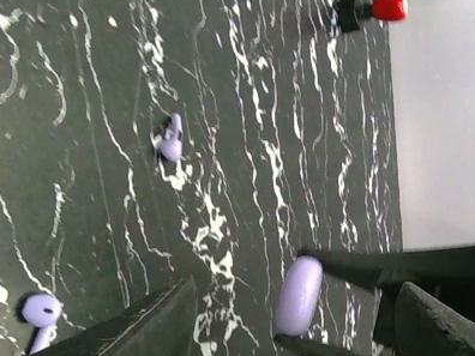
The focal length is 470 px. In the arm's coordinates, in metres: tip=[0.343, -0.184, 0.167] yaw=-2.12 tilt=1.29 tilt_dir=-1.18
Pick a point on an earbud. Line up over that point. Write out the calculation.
Earbud: at (169, 146)
Where the gripper would land: (3, 269)
Error right in the image ≈ 0.097 m
Error up in the image ≈ 0.073 m
Image right, in the arm's axes = (cos(yaw), sin(yaw)) = (cos(-2.12), sin(-2.12)) = (-0.522, -0.853)
Image up, in the arm's axes = (-sin(yaw), cos(yaw)) = (0.853, -0.522)
Move = error right · image right + error up · image up = 0.097 · (-0.522, -0.853) + 0.073 · (0.853, -0.522) = (0.012, -0.121) m
Goal = tip + move = (0.343, -0.184) + (0.012, -0.121) = (0.355, -0.305) m
Length of the move = √(0.012² + (-0.121)²) = 0.122 m
Lined up already (within 0.02 m)? 0.122 ≥ 0.02, so no
